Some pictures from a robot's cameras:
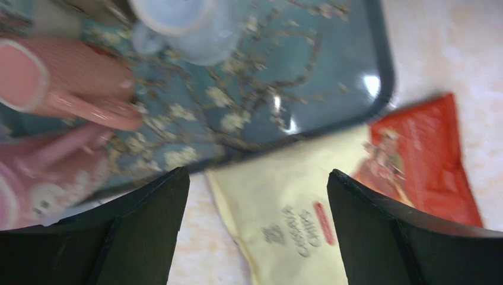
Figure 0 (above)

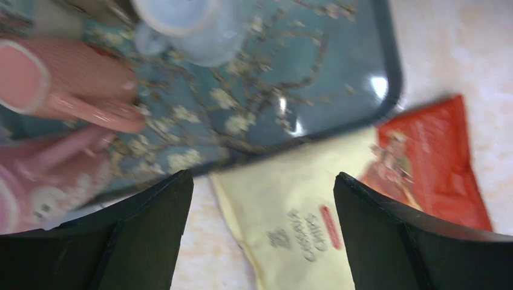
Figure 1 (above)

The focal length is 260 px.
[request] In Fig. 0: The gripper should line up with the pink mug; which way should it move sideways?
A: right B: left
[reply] B
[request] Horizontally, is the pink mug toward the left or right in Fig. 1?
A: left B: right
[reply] A
